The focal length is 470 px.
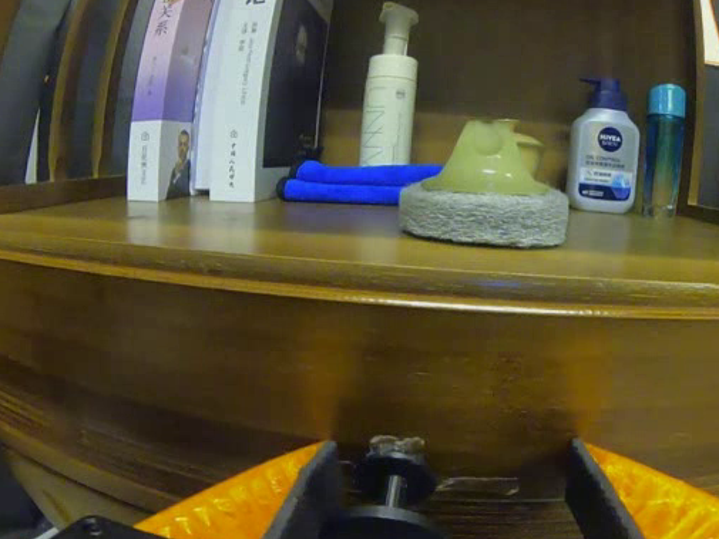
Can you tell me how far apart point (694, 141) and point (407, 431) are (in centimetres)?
44.7

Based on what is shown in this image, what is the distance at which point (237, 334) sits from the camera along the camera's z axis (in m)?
0.136

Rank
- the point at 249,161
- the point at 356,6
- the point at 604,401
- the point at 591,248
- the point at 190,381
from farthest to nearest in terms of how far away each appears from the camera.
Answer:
1. the point at 356,6
2. the point at 249,161
3. the point at 591,248
4. the point at 190,381
5. the point at 604,401

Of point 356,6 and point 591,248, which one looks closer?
point 591,248

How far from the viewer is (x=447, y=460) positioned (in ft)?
0.433

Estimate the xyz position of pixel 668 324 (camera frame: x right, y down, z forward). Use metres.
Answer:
(0.086, 0.019, 0.110)

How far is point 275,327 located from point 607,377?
0.319 feet

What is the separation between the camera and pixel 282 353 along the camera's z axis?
0.440 feet

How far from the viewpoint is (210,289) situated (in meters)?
0.134

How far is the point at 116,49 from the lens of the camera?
11.57 inches

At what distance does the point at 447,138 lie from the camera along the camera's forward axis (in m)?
0.447

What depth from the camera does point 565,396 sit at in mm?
121

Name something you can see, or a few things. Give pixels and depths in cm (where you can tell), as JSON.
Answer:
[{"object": "folded blue cloth", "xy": [359, 178], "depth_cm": 31.5}, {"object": "black round knob", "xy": [387, 534]}, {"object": "white pump bottle", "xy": [390, 93], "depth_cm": 35.2}, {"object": "teal bottle", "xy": [665, 144], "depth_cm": 32.4}, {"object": "countertop stand books", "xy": [239, 64], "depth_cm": 28.5}, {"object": "lotion bottle", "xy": [604, 152], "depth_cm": 33.5}]

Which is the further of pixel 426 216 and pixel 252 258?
pixel 426 216

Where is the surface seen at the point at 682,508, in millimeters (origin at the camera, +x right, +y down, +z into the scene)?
(74, 69, 78)

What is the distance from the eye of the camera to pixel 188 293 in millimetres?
136

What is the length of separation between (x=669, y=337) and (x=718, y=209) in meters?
0.328

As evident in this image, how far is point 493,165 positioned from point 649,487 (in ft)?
0.474
